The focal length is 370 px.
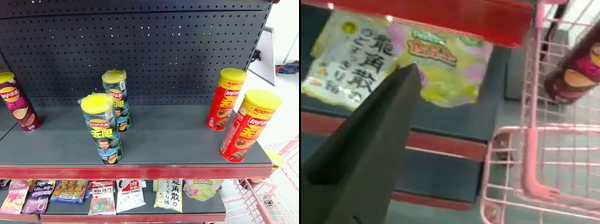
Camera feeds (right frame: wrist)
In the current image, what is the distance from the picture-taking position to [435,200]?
1048 millimetres

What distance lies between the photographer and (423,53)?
0.586m

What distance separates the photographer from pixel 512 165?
113.4 cm

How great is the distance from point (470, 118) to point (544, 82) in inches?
6.06

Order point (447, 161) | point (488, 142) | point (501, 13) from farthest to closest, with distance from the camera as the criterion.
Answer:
point (447, 161) > point (488, 142) > point (501, 13)

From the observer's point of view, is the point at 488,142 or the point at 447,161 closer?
the point at 488,142

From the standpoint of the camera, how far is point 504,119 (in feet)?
3.761

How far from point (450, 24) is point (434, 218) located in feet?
2.947

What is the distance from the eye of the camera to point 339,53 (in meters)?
0.687

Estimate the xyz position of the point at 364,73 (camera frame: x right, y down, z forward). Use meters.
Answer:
(-0.139, -0.066, 0.680)

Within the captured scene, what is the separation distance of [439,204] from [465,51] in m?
0.618

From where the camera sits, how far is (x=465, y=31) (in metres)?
0.297

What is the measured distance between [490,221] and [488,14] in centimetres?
81.8

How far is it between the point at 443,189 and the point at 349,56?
0.485 m

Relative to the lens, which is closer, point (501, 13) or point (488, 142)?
point (501, 13)

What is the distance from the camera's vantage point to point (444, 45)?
21.71 inches

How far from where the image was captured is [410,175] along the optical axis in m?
1.048

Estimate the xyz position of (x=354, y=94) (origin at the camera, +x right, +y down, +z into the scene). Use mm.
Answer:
(-153, -29, 672)

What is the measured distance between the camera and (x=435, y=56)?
1.893 ft

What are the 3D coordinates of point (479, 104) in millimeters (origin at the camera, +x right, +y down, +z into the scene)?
(56, -14, 683)

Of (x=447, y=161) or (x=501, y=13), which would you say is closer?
(x=501, y=13)

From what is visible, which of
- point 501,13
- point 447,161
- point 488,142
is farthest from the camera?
point 447,161

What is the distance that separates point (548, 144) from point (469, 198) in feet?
1.084
